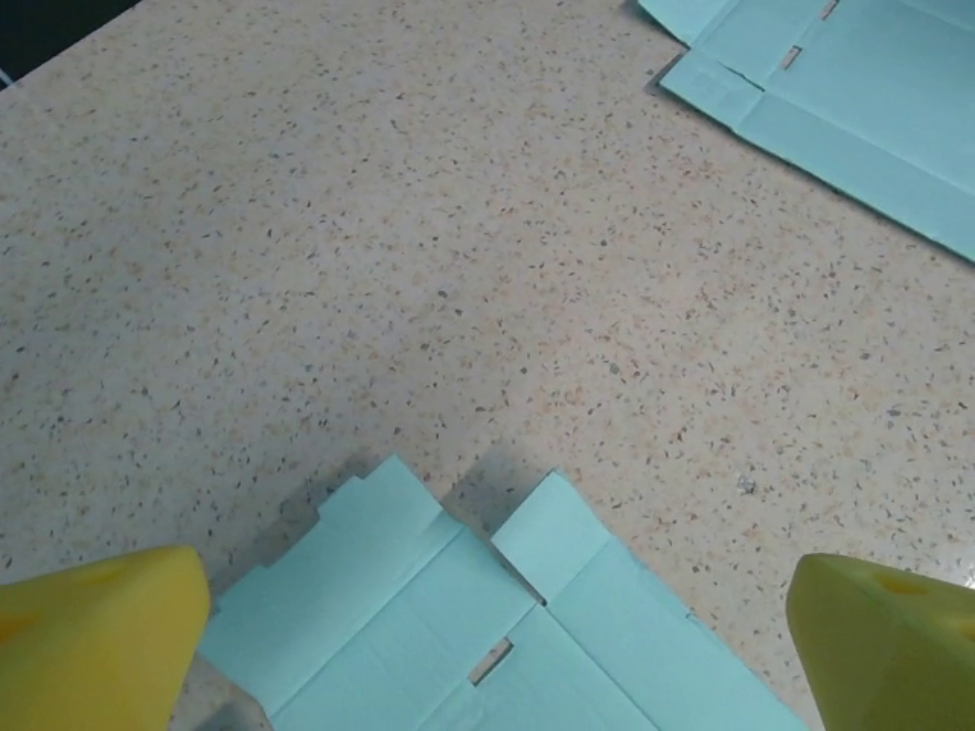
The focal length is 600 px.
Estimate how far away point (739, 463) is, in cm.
24.2
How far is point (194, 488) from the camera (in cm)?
24.4
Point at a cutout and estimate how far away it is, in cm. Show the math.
Location: (503, 648)
Opposite edges: (471, 682), (509, 641)
Apparent size = sqrt((509 - 471)^2 + (682 - 641)^2) = 56 px
True size ≈ 2.0 cm
Depth = focal length * true size / apparent size = 600 * 2.0 / 56 = 21.4 cm
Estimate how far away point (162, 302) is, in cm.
27.5
